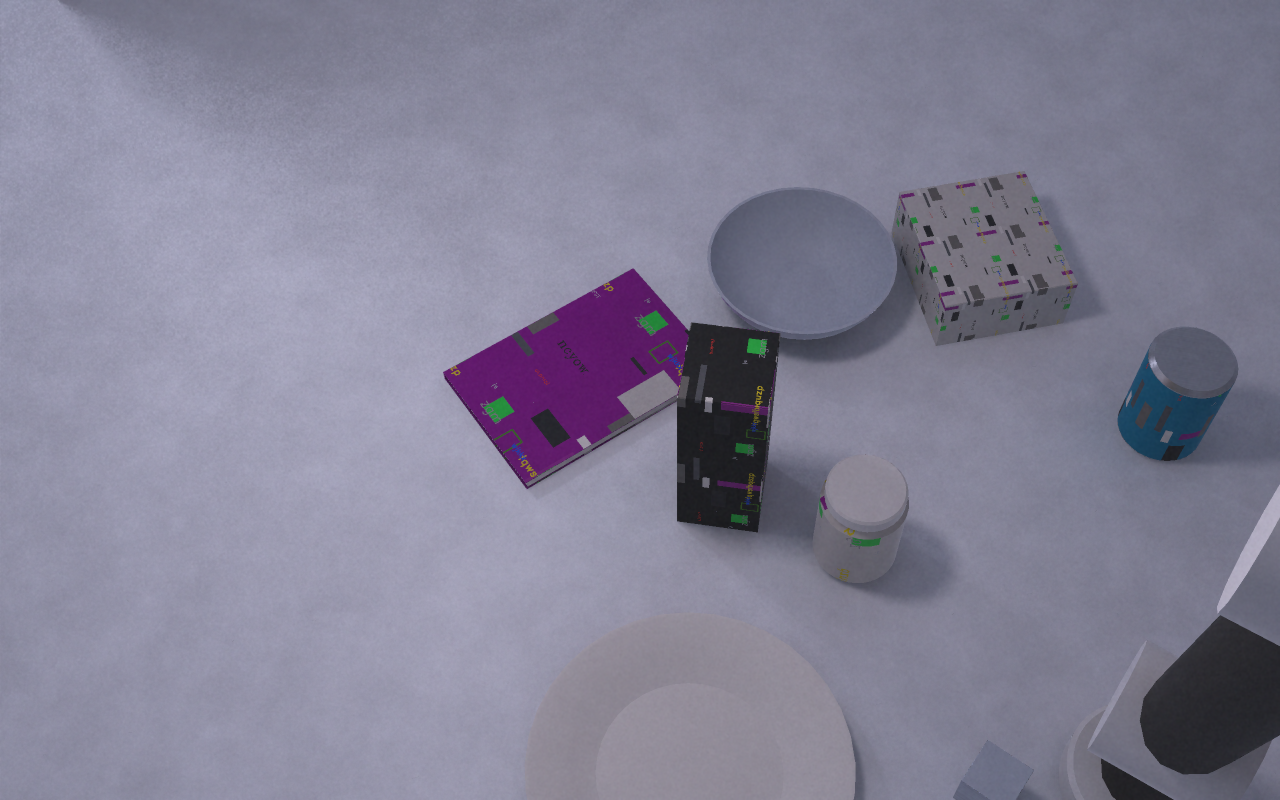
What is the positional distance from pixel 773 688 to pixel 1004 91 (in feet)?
2.431

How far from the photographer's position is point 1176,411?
3.940ft

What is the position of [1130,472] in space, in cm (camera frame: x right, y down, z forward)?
(43.7, 6.5, 126.3)

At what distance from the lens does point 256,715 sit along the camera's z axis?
1154 millimetres

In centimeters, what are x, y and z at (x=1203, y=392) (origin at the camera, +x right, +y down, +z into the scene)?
(46.9, -0.6, 117.8)

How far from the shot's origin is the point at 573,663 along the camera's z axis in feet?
3.770

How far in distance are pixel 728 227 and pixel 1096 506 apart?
0.429m

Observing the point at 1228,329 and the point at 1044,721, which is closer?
the point at 1044,721

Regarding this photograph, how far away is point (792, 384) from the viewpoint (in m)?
1.323

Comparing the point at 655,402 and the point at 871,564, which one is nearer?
the point at 871,564

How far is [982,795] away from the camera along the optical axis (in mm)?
1065

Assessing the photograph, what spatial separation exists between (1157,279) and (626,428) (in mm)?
543

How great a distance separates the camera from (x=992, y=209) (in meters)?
1.355

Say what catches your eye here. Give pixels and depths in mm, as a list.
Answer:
- box (725, 425): 1103 mm
- can (1177, 393): 1183 mm

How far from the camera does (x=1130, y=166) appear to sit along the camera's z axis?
4.807 feet

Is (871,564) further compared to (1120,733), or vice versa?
(871,564)

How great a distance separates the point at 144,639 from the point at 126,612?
0.032 meters

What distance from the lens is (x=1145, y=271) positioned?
54.66 inches
